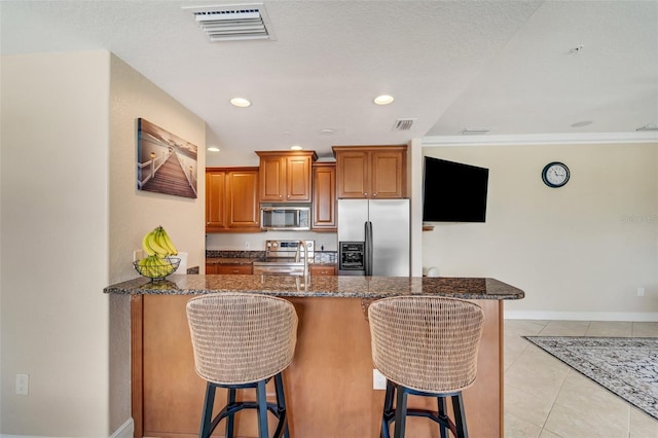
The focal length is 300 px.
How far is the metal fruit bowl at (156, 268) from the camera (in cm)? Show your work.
Edge pixels: (132, 264), (179, 264)
Real size ~ 28.5 cm
Size in the image = 179 - 132 = 47 px
Depth = focal length * real size / size in the image = 300 * 28.5 / 47 = 181.9 cm
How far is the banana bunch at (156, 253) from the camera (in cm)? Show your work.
Edge pixels: (146, 233), (171, 274)
Real size ~ 29.6 cm
Size in the image = sqrt((171 - 146)**2 + (274 - 233)**2) = 48 px
Depth = focal length * real size / size in the image = 300 * 29.6 / 48 = 185.0 cm
